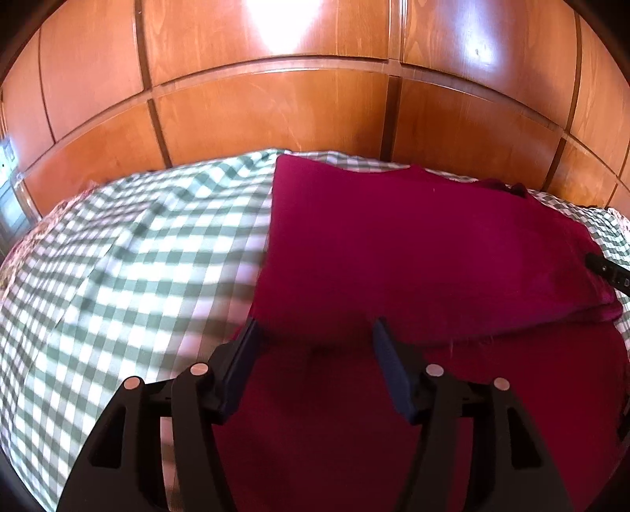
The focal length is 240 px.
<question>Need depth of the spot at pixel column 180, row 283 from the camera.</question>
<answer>roughly 0.165m</answer>
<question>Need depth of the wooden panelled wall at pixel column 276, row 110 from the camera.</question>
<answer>roughly 0.307m</answer>
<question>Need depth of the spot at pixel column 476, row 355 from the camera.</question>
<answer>roughly 0.114m</answer>
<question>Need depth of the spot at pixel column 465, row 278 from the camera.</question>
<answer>roughly 0.126m</answer>
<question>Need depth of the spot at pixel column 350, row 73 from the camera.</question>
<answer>roughly 0.258m</answer>
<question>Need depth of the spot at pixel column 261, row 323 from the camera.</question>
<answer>roughly 0.126m</answer>
